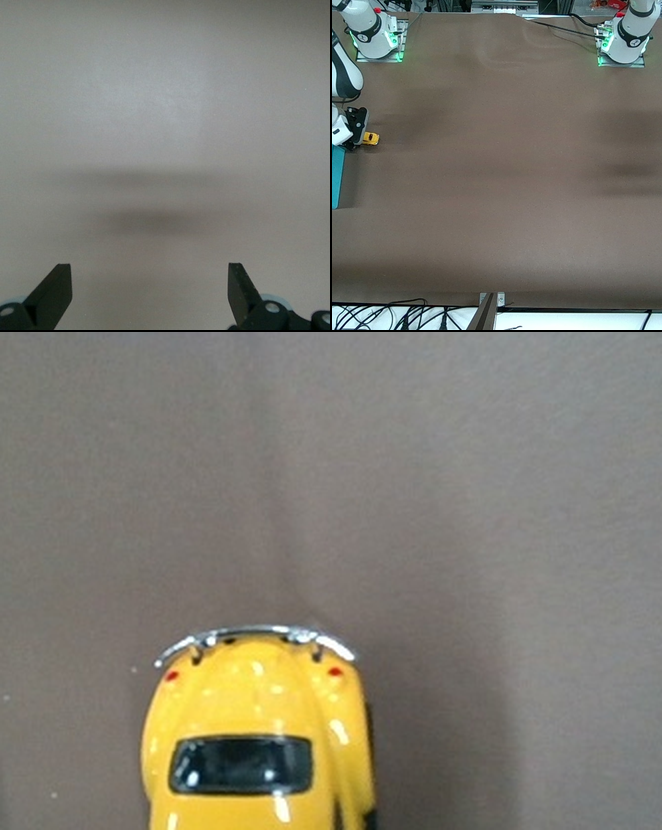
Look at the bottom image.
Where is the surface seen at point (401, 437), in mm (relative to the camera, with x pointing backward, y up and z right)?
(-160, 29, 14)

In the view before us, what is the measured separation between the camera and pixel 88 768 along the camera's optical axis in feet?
0.554

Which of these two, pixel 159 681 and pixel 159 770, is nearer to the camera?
pixel 159 770

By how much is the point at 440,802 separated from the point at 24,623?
0.101 metres

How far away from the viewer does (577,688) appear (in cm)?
15.9

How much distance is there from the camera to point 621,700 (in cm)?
15.8

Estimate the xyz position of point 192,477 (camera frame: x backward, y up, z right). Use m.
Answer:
(-0.164, 0.022, -0.030)

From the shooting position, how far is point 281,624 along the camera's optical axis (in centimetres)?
16.4

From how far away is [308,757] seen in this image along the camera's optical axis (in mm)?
139

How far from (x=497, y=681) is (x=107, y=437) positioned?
0.320 ft

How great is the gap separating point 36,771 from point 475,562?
0.109 m

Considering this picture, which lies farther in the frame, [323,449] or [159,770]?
[323,449]

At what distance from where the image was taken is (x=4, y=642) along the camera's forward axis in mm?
169

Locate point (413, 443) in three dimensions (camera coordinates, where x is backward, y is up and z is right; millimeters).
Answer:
(-160, 27, 16)

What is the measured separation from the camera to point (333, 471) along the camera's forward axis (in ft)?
0.531

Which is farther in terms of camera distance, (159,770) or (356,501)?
(356,501)

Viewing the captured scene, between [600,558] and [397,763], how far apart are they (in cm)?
5.9

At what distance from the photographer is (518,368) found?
0.518 feet

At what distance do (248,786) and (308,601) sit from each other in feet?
0.144

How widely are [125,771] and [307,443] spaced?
83 mm

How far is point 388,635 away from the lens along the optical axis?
16.2 cm
